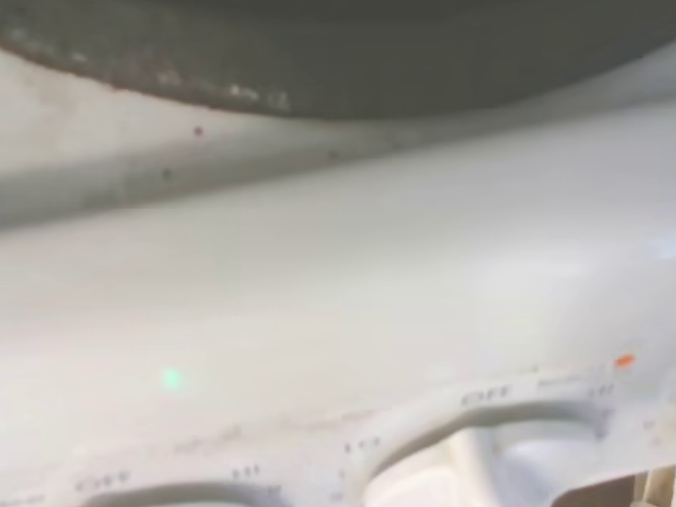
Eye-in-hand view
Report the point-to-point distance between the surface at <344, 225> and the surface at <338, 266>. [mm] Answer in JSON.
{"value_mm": 6}
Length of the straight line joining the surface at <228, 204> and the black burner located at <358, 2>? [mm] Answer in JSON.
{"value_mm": 40}
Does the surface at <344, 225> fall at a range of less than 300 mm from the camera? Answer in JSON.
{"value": true}
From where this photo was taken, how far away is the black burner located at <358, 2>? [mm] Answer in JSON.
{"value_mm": 152}
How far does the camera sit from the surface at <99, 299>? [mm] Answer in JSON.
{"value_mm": 135}
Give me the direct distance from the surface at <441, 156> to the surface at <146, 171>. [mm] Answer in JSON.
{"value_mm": 46}
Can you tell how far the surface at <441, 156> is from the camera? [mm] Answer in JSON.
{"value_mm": 145}
